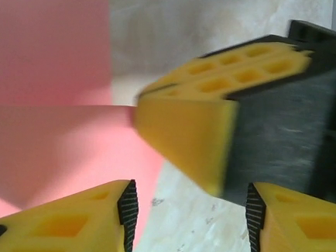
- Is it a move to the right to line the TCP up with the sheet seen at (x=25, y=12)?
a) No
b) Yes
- a)
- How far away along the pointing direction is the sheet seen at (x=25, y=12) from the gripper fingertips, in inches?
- 1.4 inches
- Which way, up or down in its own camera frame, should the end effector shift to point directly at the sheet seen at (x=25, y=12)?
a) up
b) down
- a)
